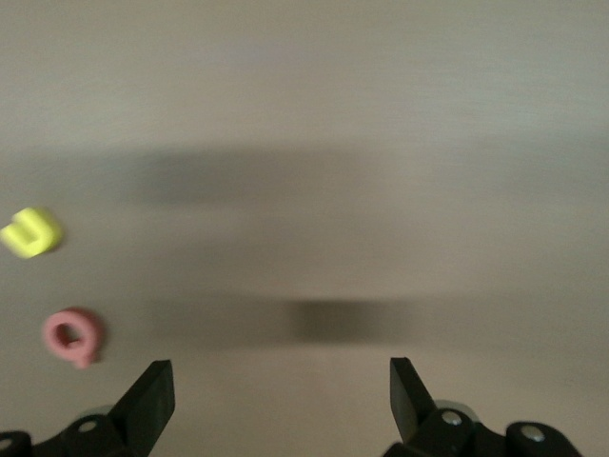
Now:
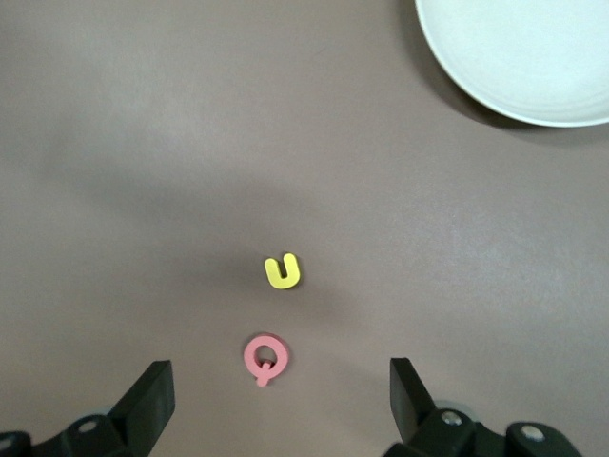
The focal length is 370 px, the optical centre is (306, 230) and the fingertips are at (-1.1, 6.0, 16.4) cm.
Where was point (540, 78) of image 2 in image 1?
out of view
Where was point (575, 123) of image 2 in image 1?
out of view
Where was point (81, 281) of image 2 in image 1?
out of view
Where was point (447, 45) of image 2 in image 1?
out of view
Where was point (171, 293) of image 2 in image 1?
out of view
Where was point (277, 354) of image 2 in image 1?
[82, 328]
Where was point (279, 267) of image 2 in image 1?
[21, 231]
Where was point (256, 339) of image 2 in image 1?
[47, 321]
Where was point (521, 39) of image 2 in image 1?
out of view
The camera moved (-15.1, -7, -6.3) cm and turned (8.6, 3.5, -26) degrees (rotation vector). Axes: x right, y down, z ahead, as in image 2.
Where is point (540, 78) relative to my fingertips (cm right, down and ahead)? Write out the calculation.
In image 1: out of view, so can't triangulate
Depth: about 25.3 cm
Right of the camera: about 16.2 cm
Down from the camera: about -10.5 cm
Offset = (right, down, depth) - fingertips = (16.2, -10.5, 25.3) - (-1.1, 6.0, 16.4) = (17.3, -16.5, 8.9) cm
If I closed now, would that point be between the fingertips? no
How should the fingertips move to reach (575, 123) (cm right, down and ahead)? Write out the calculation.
In image 1: out of view, so can't triangulate
Depth: about 23.5 cm
Right of the camera: about 17.3 cm
Down from the camera: about -6.9 cm
Offset = (right, down, depth) - fingertips = (17.3, -6.9, 23.5) - (-1.1, 6.0, 16.4) = (18.4, -12.9, 7.1) cm
If I closed now, would that point be between the fingertips? no
